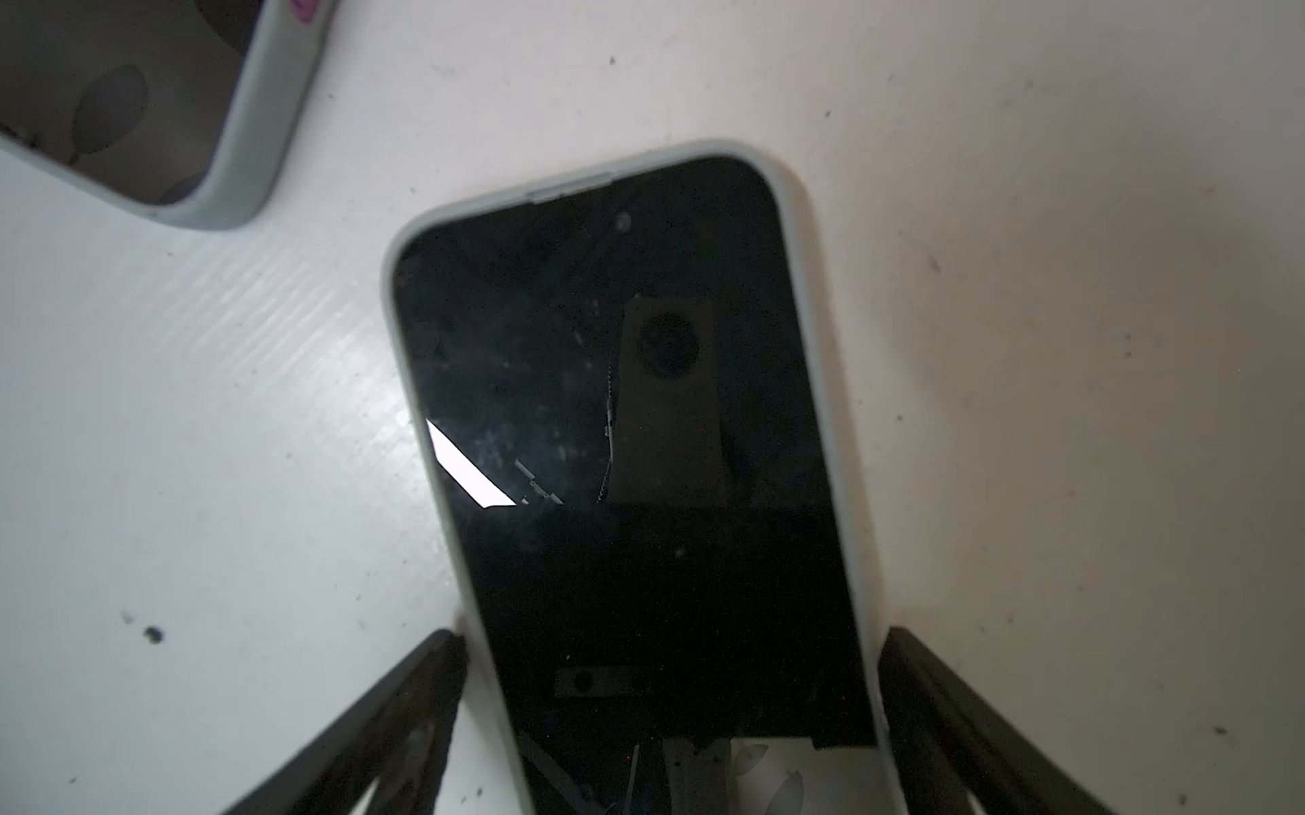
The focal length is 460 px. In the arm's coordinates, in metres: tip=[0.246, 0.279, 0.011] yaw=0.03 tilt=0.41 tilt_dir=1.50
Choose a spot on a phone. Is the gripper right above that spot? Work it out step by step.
Phone: at (595, 318)
Going straight down, the gripper lands at: (664, 657)
Offset right in the image ~ -0.013 m
Offset up in the image ~ 0.064 m
Image right, in the arm's axes = (cos(yaw), sin(yaw)) = (cos(0.03), sin(0.03)) = (1.000, 0.030)
Image up, in the arm's axes = (-sin(yaw), cos(yaw)) = (-0.030, 1.000)
Move = offset right * image right + offset up * image up = -0.013 * (1.000, 0.030) + 0.064 * (-0.030, 1.000) = (-0.015, 0.064) m
Target = tip + move = (0.246, 0.279) + (-0.015, 0.064) = (0.231, 0.343) m
Length of the move = sqrt((-0.015)**2 + 0.064**2) = 0.066 m
Lined up (within 0.02 m)? 0.066 >= 0.02, so no
